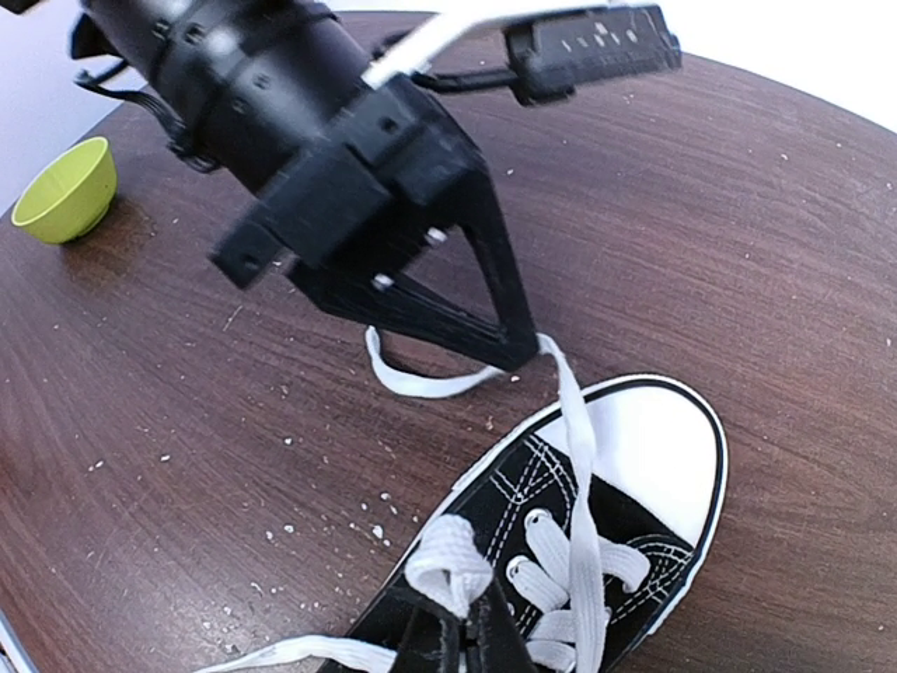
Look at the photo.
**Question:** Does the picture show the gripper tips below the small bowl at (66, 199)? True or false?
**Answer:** true

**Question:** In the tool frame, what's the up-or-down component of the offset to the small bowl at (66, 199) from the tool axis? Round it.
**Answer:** 3 inches up

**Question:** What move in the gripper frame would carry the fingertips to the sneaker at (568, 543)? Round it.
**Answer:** 1 inch right, 1 inch down, 1 inch forward

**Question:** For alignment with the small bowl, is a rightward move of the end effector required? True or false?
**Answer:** false

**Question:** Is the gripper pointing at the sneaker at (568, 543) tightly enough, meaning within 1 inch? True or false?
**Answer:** false

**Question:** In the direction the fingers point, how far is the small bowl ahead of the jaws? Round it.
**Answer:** 9 inches

